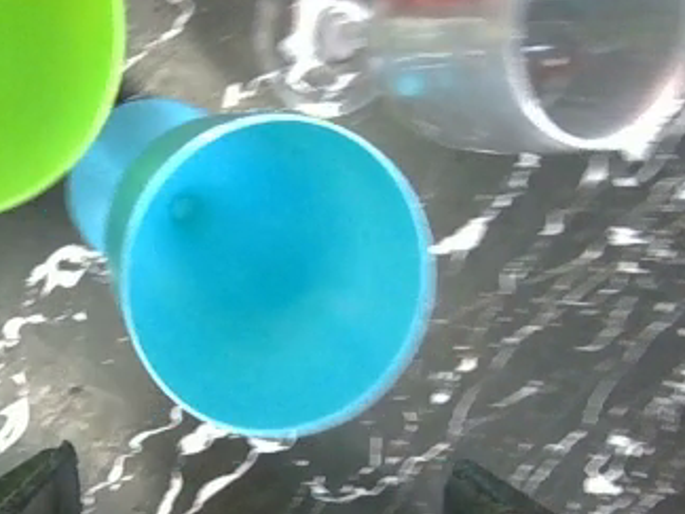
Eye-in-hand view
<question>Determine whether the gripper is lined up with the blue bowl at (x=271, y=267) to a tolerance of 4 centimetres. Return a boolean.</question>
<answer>False</answer>
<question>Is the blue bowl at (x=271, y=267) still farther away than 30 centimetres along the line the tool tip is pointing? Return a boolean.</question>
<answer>False</answer>
